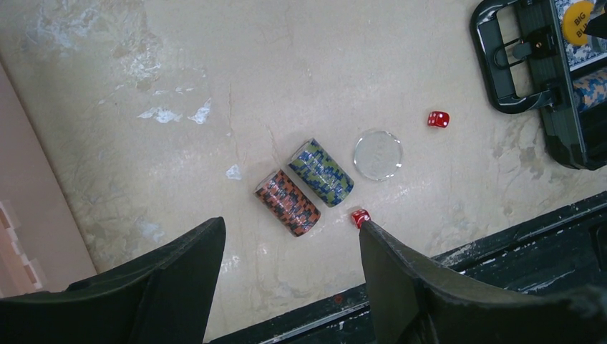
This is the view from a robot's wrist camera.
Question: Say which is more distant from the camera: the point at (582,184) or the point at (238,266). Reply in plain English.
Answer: That would be the point at (582,184).

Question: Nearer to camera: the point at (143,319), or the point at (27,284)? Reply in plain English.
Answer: It's the point at (143,319).

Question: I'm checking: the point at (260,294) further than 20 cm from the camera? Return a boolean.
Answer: true

